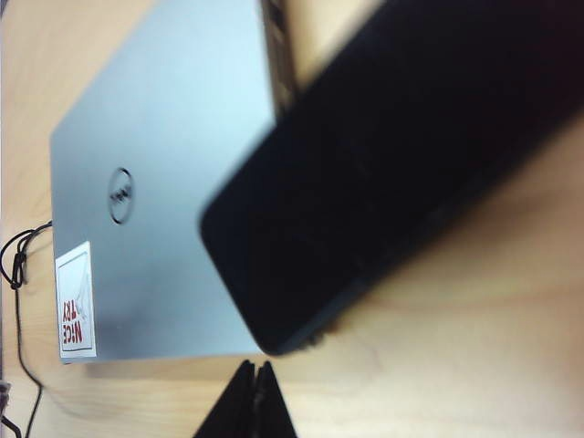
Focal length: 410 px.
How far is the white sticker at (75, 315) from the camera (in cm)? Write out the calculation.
Physical size ≈ 9.1 cm
Opposite edges: (72, 249), (78, 356)
Size in the image = √((78 - 72)² + (356 - 249)²) = 107 px
Depth = focal length × physical size / size in the image = 410 × 9.1 / 107 = 34.9 cm
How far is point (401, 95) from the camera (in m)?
0.14
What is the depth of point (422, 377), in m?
0.15
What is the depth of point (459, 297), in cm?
14.2
